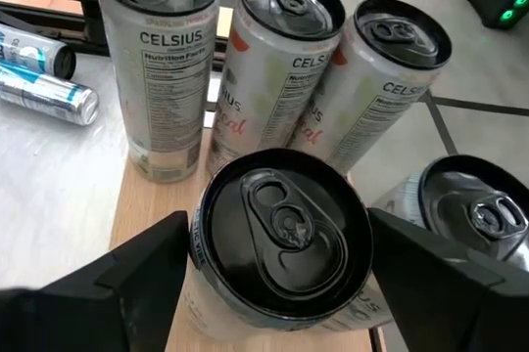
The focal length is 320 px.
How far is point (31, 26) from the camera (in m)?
0.488
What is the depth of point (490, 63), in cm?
229.1
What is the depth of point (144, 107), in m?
0.184
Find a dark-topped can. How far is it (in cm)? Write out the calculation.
Location: (281, 250)
Edge pixels: (190, 252), (369, 227)
Apparent size = √((369 − 190)² + (252 − 227)²) = 181 px
Real size ≈ 5.7 cm
Distance = focal length × real size ÷ apparent size = 320 × 5.7 ÷ 181 = 10.1 cm
